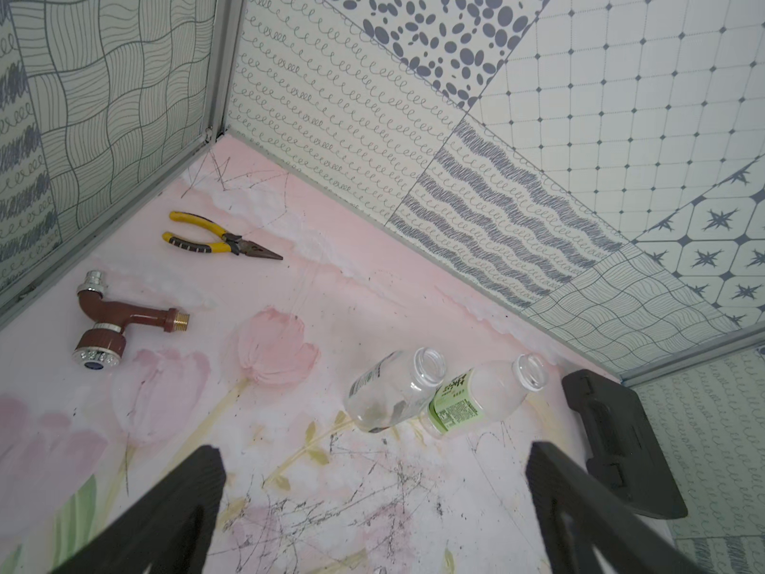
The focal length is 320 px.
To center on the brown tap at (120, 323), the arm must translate left.
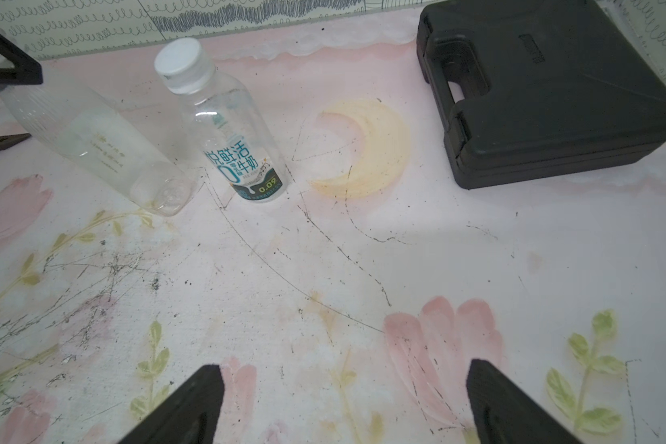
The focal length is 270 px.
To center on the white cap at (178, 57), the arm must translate left.
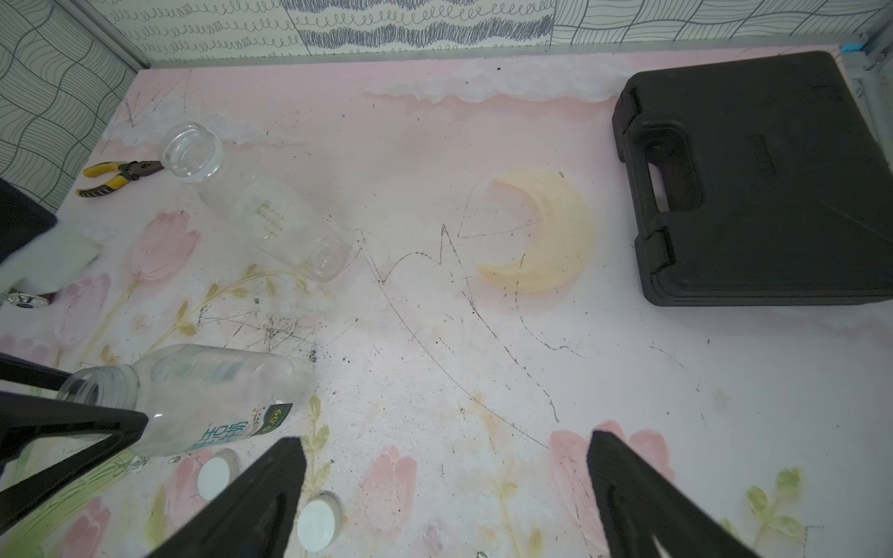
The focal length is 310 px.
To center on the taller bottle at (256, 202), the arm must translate left.
